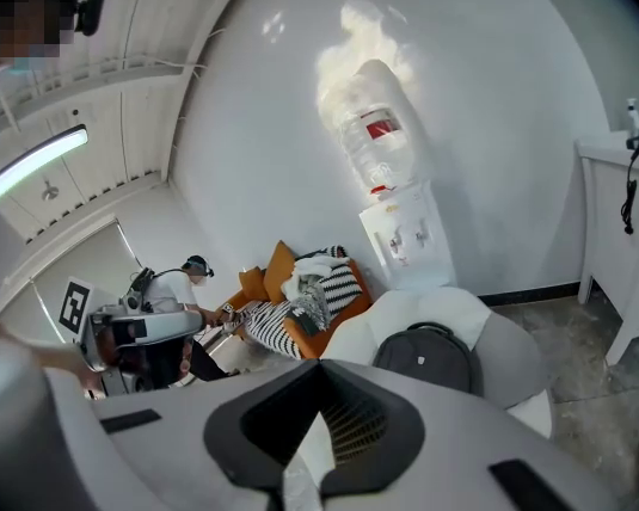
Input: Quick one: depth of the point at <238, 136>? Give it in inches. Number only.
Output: 50.0
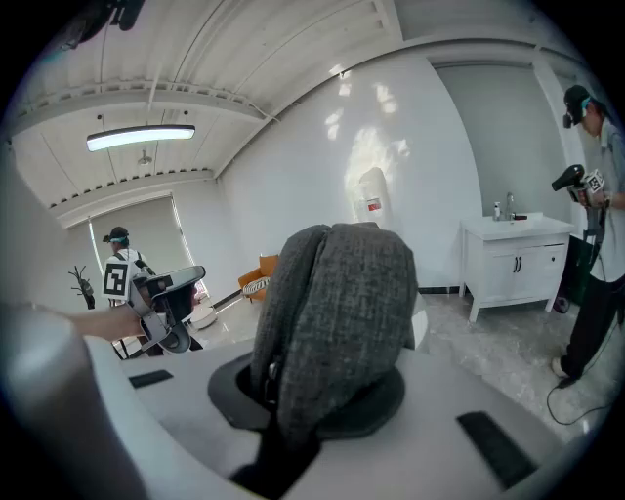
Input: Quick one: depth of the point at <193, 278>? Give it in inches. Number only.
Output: 8.9
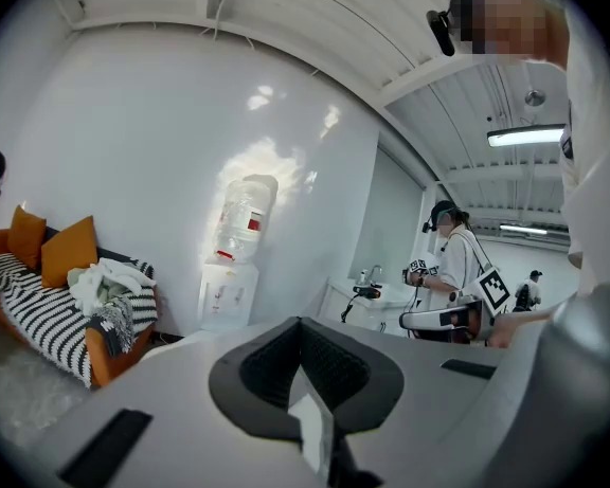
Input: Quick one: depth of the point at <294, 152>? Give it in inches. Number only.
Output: 45.6
